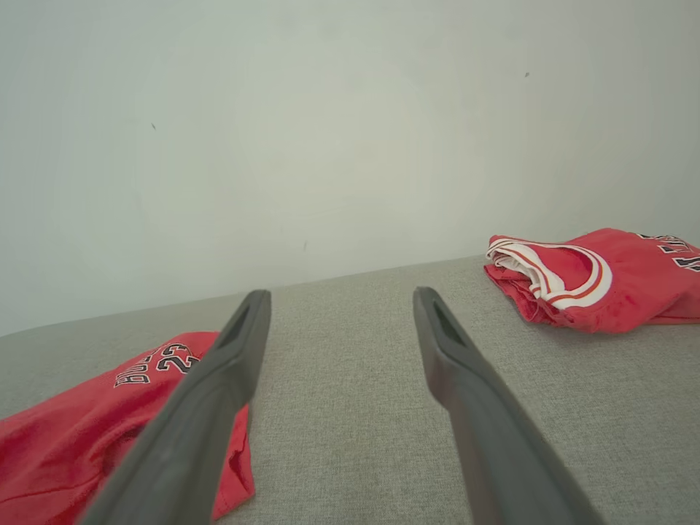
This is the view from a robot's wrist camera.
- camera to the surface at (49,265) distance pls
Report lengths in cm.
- Roughly 68.3 cm.
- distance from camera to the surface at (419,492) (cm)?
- Maybe 18.8 cm.
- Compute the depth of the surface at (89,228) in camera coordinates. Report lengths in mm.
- It's about 648 mm away.
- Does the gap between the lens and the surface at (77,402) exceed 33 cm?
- no
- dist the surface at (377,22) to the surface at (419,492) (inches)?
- Roughly 21.7 in in a straight line.
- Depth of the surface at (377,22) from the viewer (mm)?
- 501 mm.
